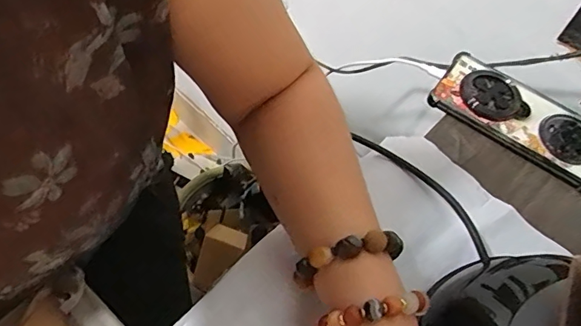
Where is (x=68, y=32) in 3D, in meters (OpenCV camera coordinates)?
(-0.090, -0.053, 0.193)

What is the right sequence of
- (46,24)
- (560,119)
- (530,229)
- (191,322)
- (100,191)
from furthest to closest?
(560,119)
(530,229)
(191,322)
(100,191)
(46,24)

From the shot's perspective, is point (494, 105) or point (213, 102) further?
point (494, 105)

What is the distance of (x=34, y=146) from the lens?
0.209m

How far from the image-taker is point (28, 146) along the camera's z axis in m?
0.207

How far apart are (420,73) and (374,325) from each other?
407 mm

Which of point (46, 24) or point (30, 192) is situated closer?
point (46, 24)

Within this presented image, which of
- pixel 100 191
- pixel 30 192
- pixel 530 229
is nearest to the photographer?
pixel 30 192

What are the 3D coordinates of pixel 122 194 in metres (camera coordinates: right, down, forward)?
(-0.095, 0.018, 0.267)

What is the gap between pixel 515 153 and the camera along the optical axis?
0.445 meters

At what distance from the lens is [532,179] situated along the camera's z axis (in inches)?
17.26

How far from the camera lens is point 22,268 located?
9.86 inches

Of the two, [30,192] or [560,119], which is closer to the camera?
[30,192]

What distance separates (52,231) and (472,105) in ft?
1.228

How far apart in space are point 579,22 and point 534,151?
4.76 inches

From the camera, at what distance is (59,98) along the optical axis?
0.209m

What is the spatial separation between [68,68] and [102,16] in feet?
0.092

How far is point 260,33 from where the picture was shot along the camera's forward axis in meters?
0.333

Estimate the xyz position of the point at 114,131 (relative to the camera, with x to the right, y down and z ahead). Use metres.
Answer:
(-0.089, -0.016, 0.240)

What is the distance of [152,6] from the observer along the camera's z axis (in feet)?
0.720

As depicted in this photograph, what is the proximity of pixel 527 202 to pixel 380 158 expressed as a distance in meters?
0.135

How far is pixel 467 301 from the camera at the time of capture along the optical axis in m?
0.320

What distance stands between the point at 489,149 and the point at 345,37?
27.0cm
